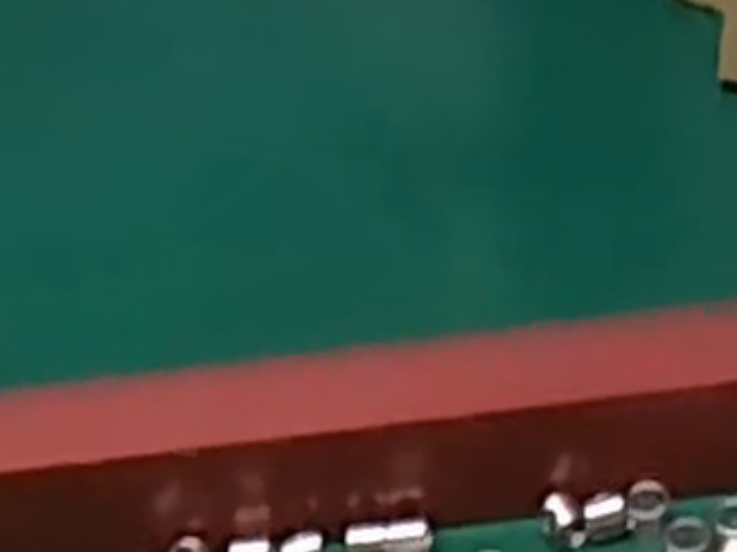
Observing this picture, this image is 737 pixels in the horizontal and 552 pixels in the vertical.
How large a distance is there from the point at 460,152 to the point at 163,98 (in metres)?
0.10

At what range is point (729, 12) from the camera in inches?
19.73

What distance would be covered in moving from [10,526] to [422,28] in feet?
0.88

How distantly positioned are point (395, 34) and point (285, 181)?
0.07 m

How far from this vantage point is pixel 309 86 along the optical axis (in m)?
0.61

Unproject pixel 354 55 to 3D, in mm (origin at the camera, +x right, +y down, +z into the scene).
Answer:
(-4, -77, 610)

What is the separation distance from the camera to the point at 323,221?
591 mm

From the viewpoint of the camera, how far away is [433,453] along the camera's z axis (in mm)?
397

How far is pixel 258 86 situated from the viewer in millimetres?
610

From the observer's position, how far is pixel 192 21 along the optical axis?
0.63 m

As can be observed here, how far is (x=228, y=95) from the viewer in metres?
0.61

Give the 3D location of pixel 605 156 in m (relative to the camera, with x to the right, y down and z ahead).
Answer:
(0.079, -0.040, 0.573)

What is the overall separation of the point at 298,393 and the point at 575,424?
6.3 centimetres

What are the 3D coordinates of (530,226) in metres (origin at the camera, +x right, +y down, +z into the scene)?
(0.055, -0.017, 0.576)

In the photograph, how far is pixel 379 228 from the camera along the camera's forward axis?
58.8 centimetres

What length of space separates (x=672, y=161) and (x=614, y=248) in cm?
3.5

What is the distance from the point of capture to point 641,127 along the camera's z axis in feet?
1.87
